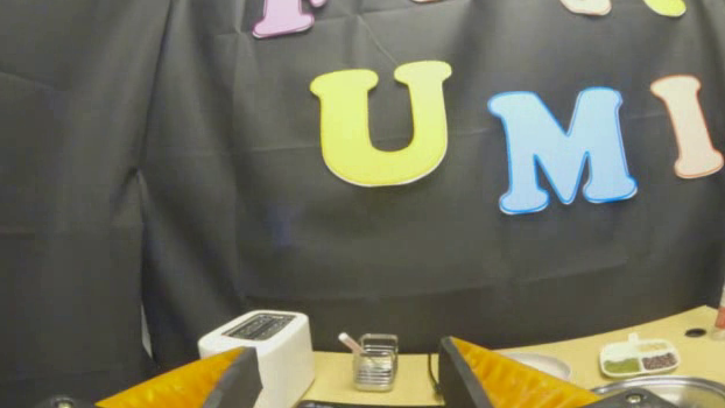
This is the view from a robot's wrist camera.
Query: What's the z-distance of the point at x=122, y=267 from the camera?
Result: ~83 cm
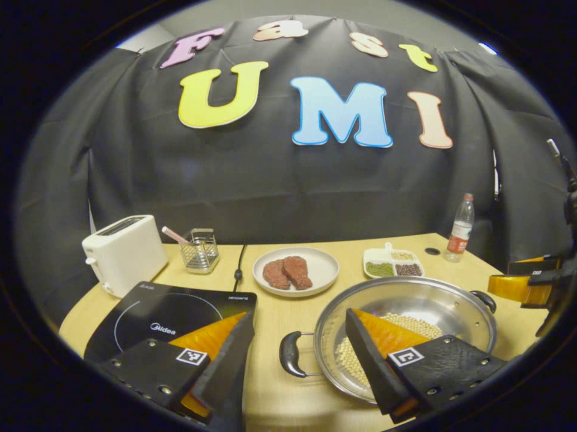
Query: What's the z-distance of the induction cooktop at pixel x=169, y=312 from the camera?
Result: ~26 cm
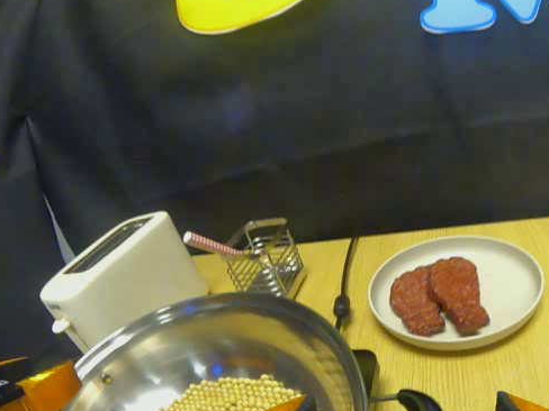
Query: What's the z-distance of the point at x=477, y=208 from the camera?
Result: ~54 cm
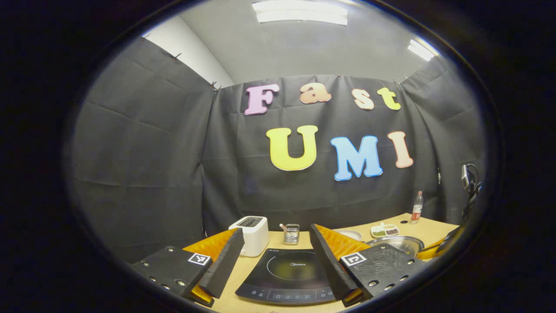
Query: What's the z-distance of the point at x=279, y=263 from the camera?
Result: ~39 cm
